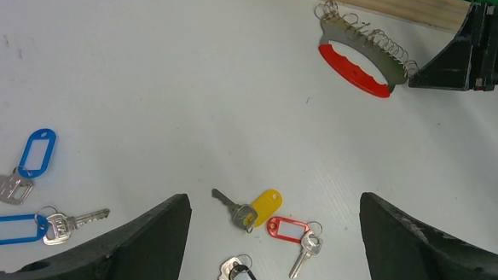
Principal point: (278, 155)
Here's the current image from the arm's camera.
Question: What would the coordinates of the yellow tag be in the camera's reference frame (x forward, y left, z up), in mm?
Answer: (347, 10, -50)

